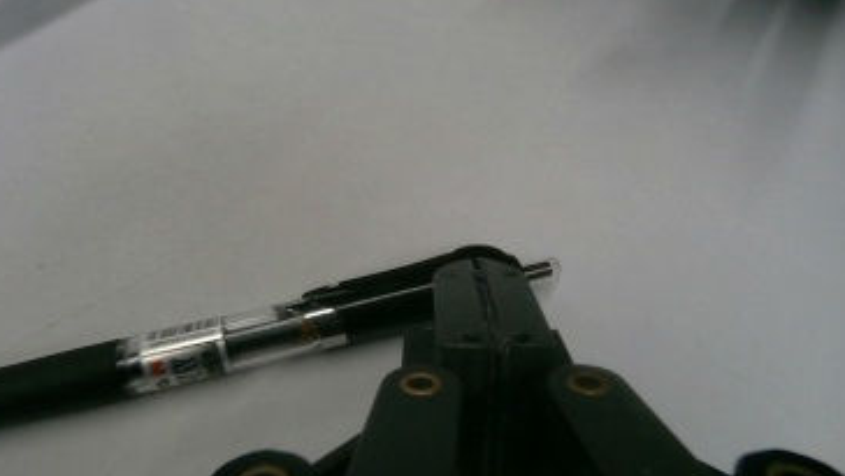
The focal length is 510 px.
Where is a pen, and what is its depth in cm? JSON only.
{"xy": [370, 307], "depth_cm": 11.0}
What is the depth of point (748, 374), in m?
0.12
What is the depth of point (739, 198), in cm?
15.1
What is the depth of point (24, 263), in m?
0.11
